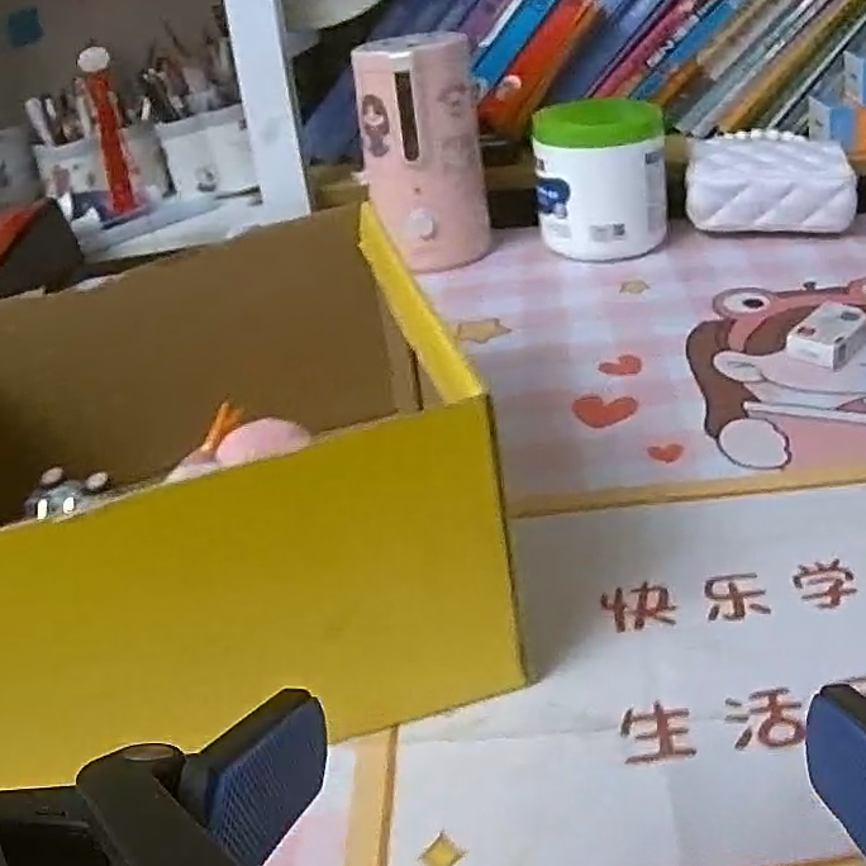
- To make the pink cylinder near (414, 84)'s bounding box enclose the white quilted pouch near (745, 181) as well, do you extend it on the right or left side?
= right
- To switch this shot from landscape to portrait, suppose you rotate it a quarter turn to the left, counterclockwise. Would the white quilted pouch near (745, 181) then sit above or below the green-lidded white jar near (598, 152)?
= above
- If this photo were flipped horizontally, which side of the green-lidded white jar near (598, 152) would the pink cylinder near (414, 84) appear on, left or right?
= right
